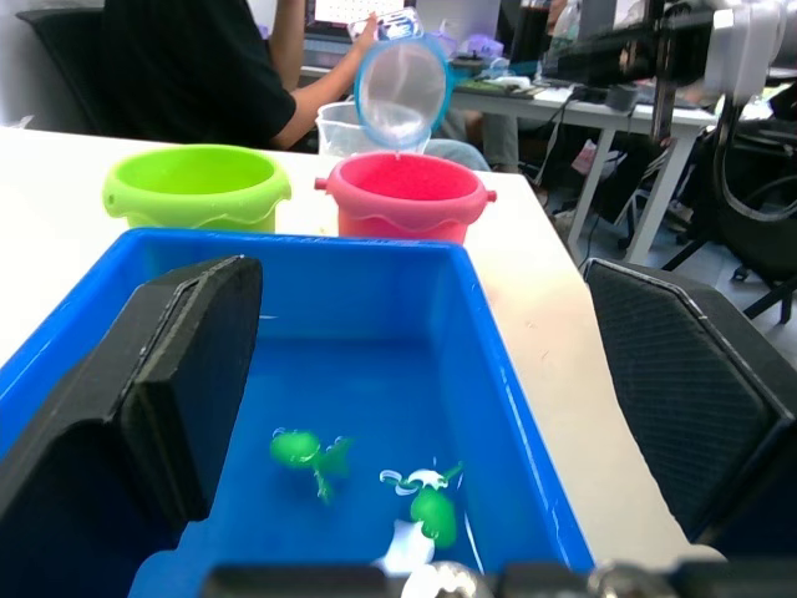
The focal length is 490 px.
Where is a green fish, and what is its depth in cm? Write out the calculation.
Pixel: (294, 449)
Opposite edges: (276, 461), (347, 472)
Size in the image = √((347 - 276)² + (472 - 461)²) = 72 px
True size ≈ 3.3 cm
Depth = focal length · true size / size in the image = 490 · 3.3 / 72 = 22.5 cm
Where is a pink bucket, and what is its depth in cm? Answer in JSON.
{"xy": [432, 204], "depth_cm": 32.3}
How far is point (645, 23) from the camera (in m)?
0.303
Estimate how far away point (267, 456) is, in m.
0.230
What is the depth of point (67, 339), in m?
0.207
